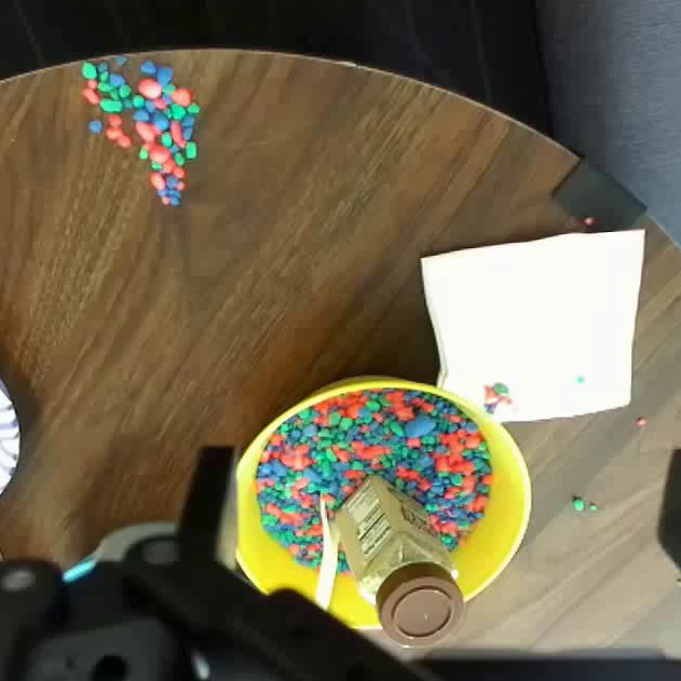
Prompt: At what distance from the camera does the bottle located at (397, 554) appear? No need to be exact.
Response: 41 centimeters.

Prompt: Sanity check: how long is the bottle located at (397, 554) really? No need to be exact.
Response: 10 centimeters.

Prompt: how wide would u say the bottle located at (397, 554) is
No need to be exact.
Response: 5 centimeters.

